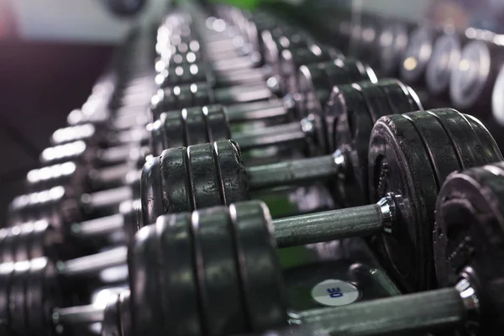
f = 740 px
<question>Please compute the straight-line distance between the metal weight plate seen at (410, 192) and the round label on plate seen at (334, 292).</question>
<answer>18 centimeters</answer>
<question>In the real world, how long is the round label on plate seen at (334, 292)?</question>
<answer>6 centimeters</answer>
<question>Before I go further, how long is the metal weight plate seen at (410, 192)?</question>
<answer>19 centimeters</answer>
<question>Camera distance of the round label on plate seen at (334, 292)?</question>
<answer>89 centimeters</answer>
